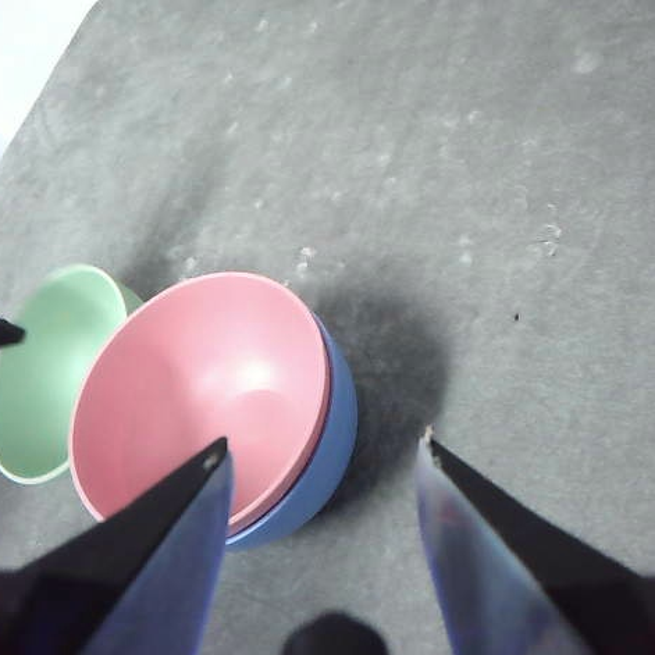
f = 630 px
Poking the green bowl seen at <43, 369> so it moves toward the image's vertical centre line: right or left side?
Answer:
left
Sharing only one half of the picture, right or left, which half would mostly leave out the green bowl seen at <43, 369>?
Answer:
right
